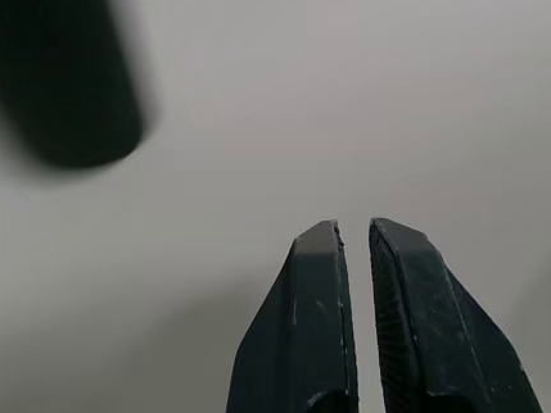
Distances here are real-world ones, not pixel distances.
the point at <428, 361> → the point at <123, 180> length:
7 inches.
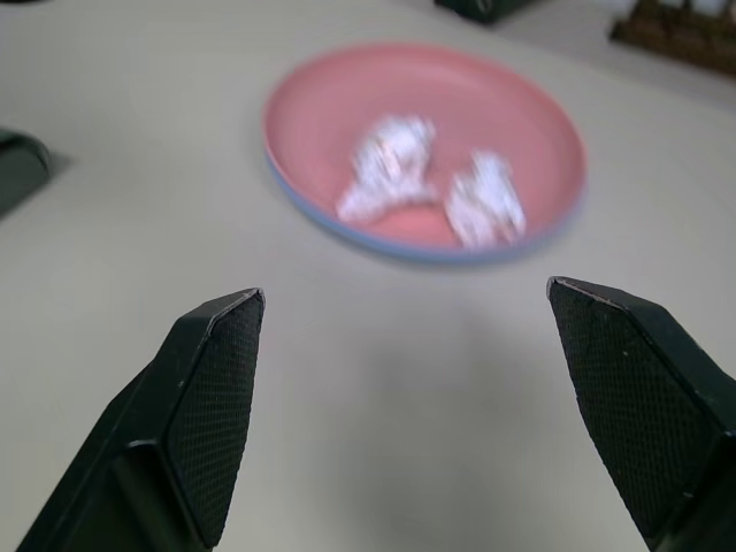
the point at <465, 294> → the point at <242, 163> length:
6 inches.
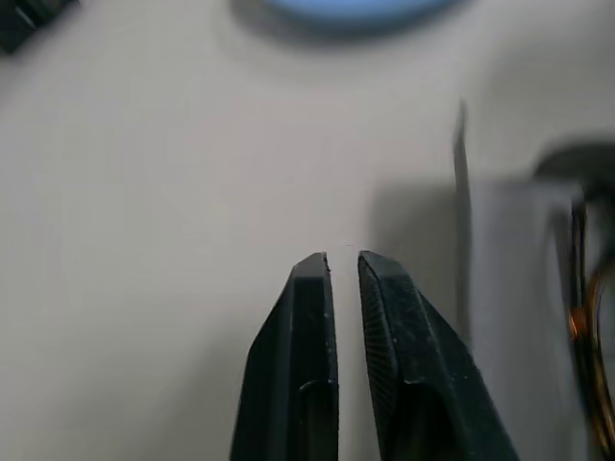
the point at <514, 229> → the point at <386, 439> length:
5 inches.
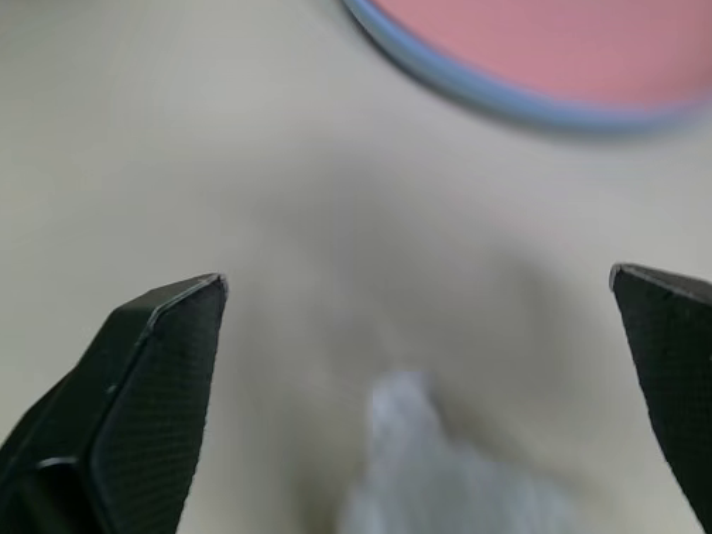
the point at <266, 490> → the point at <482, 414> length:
2 inches.
